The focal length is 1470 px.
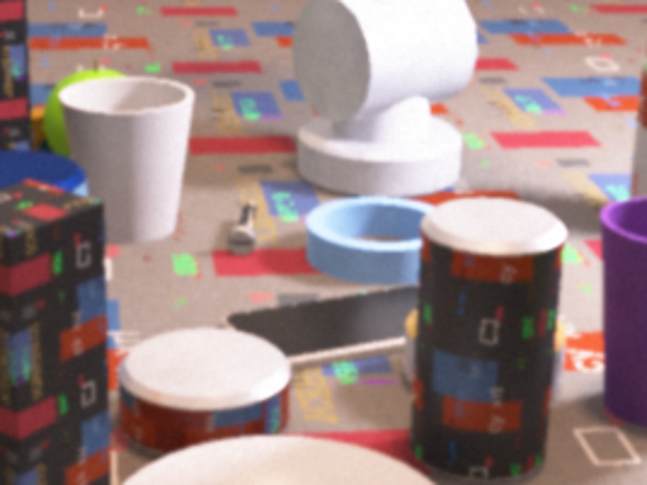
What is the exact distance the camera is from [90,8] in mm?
1645

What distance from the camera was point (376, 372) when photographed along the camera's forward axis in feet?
2.624

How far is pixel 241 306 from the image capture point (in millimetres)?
877

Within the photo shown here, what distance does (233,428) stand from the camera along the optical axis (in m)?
0.696

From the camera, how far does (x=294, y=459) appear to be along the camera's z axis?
26.97 inches

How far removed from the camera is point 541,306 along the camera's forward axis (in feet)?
2.174
